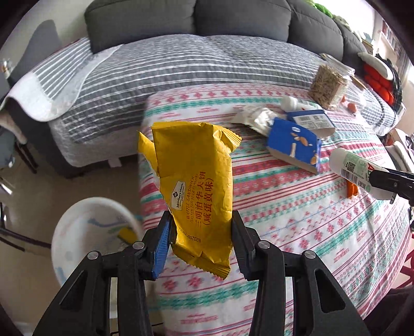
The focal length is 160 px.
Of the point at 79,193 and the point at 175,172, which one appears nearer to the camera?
the point at 175,172

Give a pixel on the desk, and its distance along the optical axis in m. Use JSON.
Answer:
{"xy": [298, 220], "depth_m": 0.191}

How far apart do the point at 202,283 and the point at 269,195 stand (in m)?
0.148

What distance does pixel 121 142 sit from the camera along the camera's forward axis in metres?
0.467

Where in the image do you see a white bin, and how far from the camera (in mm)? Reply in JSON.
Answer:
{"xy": [78, 233], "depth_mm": 229}

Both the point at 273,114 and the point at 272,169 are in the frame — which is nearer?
the point at 272,169

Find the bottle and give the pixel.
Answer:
(354, 173)

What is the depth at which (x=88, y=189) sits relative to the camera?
58.5 cm

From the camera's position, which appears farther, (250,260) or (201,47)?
(201,47)

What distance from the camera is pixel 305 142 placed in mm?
232

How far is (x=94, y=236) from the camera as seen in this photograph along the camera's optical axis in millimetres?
279

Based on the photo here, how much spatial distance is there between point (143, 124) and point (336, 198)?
0.397 meters

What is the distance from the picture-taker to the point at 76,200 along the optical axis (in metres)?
0.553

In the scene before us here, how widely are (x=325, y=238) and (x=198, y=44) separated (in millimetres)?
659

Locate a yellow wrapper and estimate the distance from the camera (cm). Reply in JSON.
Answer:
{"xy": [195, 191], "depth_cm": 9.3}

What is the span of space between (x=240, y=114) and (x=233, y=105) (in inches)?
2.20

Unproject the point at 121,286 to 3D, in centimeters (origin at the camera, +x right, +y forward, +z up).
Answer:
(-3.2, 4.5, -4.5)

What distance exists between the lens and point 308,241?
0.566 feet

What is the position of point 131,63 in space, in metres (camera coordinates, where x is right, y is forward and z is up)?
(-0.204, 0.341, 0.321)

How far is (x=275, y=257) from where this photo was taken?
0.063 metres

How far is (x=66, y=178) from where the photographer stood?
58.9cm
